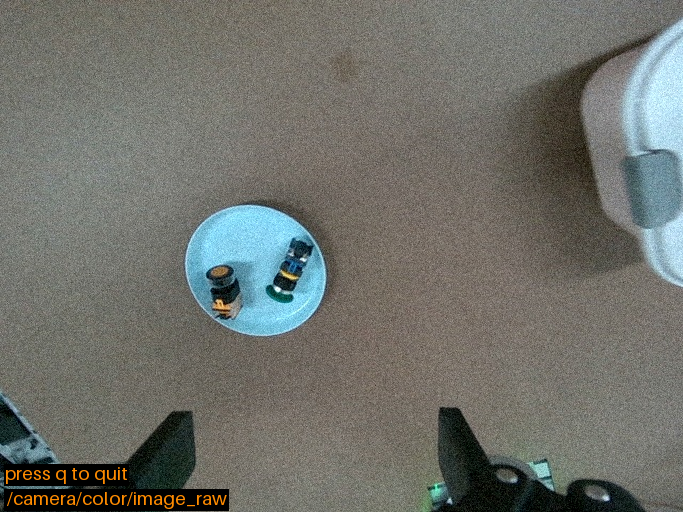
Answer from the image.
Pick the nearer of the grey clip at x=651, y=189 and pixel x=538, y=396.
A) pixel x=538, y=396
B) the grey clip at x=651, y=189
B
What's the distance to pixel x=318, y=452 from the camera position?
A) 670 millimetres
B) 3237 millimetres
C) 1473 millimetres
A
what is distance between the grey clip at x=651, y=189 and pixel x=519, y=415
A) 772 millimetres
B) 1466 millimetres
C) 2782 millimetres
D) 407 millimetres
D
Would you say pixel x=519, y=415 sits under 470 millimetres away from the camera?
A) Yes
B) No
B
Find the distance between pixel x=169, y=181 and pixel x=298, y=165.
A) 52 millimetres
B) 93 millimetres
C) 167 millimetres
C
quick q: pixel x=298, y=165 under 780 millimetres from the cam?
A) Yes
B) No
A
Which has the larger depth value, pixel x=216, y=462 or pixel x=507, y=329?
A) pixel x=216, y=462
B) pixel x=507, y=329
A
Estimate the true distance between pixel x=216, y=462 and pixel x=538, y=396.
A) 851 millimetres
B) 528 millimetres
B
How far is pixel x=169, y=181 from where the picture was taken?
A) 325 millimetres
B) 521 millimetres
B
